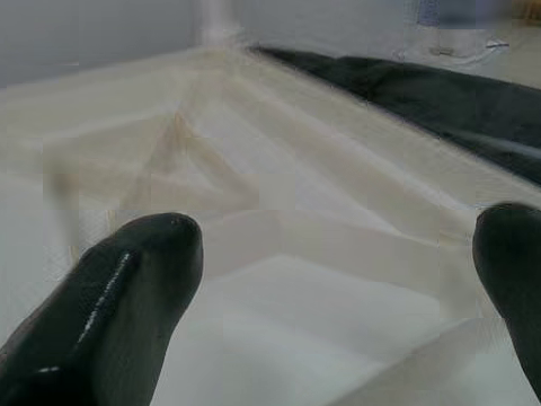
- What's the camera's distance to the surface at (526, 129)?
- about 0.361 meters
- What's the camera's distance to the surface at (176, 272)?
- about 0.090 meters
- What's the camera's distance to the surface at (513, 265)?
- about 0.086 meters
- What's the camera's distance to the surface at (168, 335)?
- about 0.093 meters
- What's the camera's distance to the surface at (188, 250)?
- about 0.098 meters
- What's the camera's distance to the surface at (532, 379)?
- about 0.081 meters
